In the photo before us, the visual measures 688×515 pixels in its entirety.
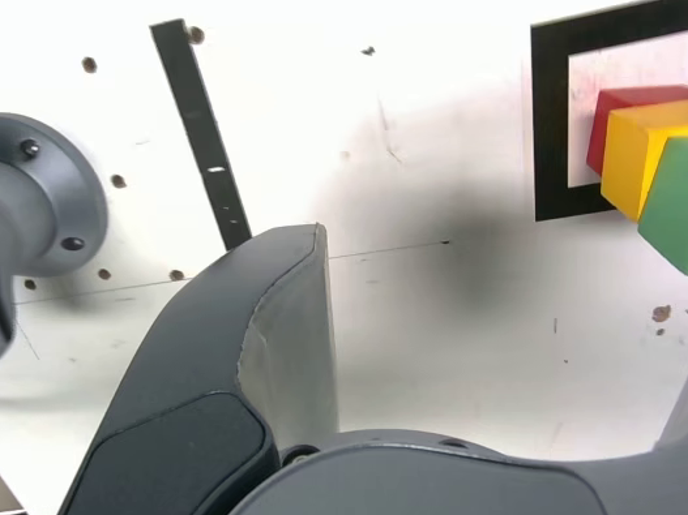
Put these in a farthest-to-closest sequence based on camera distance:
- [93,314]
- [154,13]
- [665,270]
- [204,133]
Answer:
[93,314]
[665,270]
[204,133]
[154,13]

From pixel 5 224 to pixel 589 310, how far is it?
1.133ft

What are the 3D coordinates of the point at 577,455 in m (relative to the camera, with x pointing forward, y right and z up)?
(0.391, 0.179, -0.152)

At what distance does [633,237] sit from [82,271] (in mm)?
350

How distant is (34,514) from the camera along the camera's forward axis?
46.7cm

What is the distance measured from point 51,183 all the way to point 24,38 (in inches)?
3.09

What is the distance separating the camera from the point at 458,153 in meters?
0.291

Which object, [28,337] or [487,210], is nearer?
[487,210]

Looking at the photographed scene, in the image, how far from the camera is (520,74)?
0.888ft

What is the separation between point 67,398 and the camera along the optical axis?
1.285 feet

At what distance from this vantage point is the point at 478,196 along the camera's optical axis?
0.301 meters

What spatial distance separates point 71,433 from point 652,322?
0.447 metres

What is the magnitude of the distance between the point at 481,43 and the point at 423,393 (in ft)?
0.763

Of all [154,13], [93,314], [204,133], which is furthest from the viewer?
[93,314]

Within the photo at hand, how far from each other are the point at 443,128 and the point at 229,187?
128 millimetres

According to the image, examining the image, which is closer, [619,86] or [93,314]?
[619,86]

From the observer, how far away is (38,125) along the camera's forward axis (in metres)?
0.288

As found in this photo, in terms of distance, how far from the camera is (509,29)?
0.858ft

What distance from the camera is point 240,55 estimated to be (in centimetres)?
27.2

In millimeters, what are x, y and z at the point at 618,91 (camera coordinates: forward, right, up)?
(268, 140, 84)

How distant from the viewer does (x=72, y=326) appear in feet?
1.177

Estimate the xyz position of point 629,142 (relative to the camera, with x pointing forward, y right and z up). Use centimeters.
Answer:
(22.3, 12.1, 4.9)

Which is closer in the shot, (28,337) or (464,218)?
(464,218)
